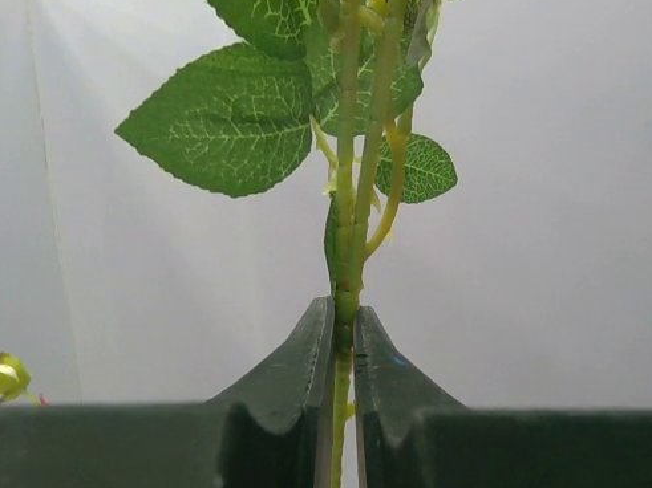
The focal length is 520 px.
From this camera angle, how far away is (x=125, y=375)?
2.275 feet

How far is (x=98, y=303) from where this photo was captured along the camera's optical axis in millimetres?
697

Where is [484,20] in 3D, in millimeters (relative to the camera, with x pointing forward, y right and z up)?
(607, 187, 264)

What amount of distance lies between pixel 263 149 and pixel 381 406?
0.220 feet

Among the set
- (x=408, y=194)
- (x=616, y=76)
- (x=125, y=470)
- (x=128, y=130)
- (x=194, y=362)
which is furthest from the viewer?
(x=194, y=362)

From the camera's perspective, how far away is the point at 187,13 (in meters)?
0.67

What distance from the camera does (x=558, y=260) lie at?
60.9 cm

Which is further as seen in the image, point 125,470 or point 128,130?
point 128,130

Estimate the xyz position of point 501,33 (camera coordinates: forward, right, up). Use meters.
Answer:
(0.604, 0.206, 0.248)

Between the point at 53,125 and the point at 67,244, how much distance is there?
0.16 meters

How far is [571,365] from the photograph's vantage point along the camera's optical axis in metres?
0.61

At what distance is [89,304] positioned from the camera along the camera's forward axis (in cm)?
70.0

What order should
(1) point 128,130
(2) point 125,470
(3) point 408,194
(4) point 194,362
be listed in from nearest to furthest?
(2) point 125,470 → (1) point 128,130 → (3) point 408,194 → (4) point 194,362

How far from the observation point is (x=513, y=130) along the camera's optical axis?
2.000 feet

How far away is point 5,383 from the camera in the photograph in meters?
0.33

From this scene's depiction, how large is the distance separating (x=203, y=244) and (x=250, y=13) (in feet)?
1.91

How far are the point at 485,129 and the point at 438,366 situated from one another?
11.59 inches

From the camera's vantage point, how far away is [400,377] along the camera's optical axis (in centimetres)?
9.0

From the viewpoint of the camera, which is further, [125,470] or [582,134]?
[582,134]

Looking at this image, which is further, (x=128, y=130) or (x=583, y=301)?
(x=583, y=301)

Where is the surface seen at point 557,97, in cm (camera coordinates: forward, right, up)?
(59.9, 27.1, 17.2)

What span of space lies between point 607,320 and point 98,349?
2.120 ft

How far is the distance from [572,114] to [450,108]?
14.2cm
